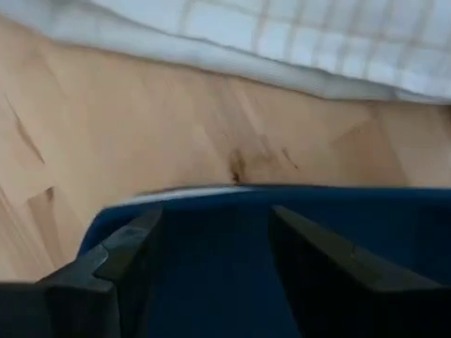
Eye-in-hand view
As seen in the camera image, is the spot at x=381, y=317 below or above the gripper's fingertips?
below
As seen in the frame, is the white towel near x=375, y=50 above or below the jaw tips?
above
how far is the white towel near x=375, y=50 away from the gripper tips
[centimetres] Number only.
22.0
